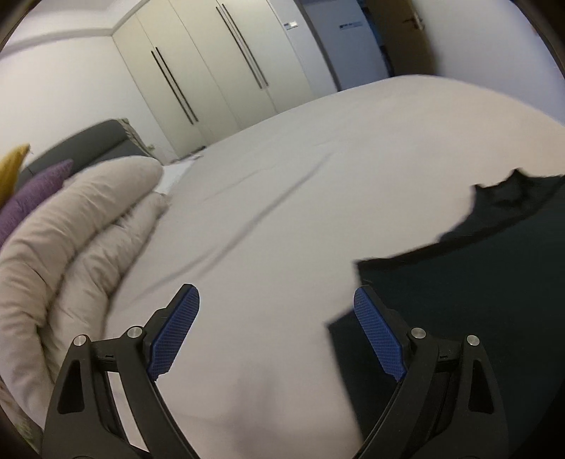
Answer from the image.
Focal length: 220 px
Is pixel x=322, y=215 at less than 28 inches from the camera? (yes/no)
Yes.
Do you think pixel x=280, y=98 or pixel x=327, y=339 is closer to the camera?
Looking at pixel x=280, y=98 and pixel x=327, y=339, the camera sits closer to pixel x=327, y=339.
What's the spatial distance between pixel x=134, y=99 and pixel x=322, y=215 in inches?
The estimated distance from pixel x=322, y=215 to pixel x=134, y=99 is 100.1 inches.
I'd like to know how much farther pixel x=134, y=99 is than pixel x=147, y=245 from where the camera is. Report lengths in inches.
How much farther pixel x=134, y=99 is than pixel x=147, y=245 from the camera: 41.4 inches.
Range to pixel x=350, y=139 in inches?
The camera is separated from pixel x=350, y=139 by 19.8 inches.
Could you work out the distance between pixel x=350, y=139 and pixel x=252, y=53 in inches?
The estimated distance from pixel x=252, y=53 to pixel x=350, y=139 is 70.8 inches.
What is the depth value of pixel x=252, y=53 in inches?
The camera sees pixel x=252, y=53 at a depth of 59.4 inches.
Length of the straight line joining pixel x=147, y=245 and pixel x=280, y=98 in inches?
The segment joining pixel x=147, y=245 and pixel x=280, y=98 has a length of 74.5 inches.
